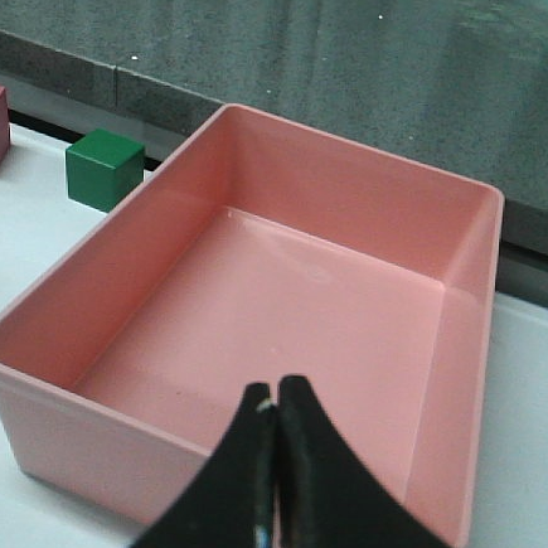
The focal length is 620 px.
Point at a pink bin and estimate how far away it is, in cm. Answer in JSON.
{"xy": [286, 247], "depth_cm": 54.7}
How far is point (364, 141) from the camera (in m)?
0.54
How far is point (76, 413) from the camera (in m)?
0.28
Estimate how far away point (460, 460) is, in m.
0.31
